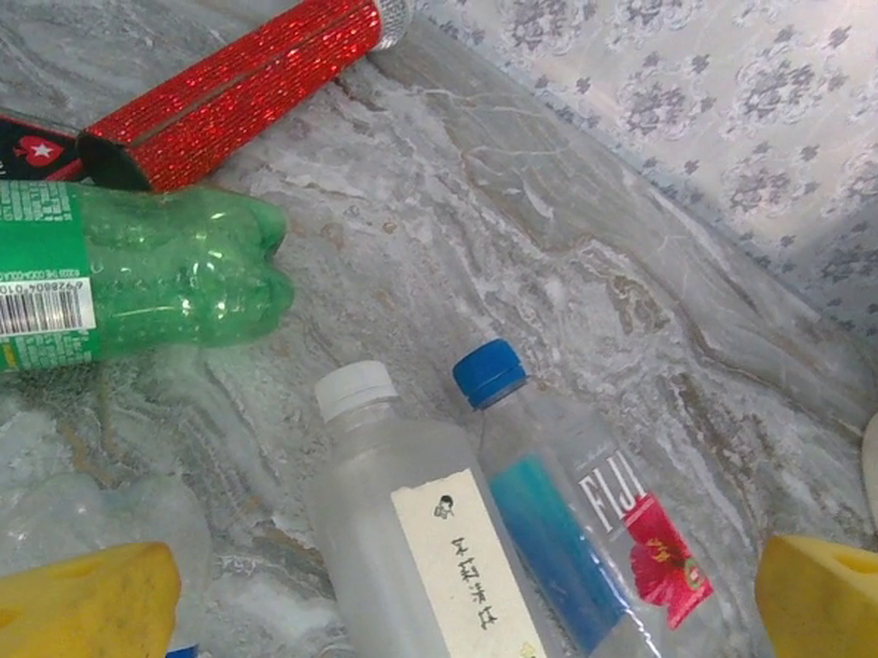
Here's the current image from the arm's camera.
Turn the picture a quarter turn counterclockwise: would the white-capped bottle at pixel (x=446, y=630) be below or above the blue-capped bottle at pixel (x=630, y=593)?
below
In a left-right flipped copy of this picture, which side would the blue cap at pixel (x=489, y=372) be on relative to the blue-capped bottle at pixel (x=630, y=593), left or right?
right
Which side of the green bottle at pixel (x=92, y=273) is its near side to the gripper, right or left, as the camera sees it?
right
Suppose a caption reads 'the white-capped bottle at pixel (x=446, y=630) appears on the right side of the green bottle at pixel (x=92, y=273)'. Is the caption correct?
yes
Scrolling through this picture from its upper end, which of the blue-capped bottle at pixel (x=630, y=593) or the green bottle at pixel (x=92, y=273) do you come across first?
the green bottle
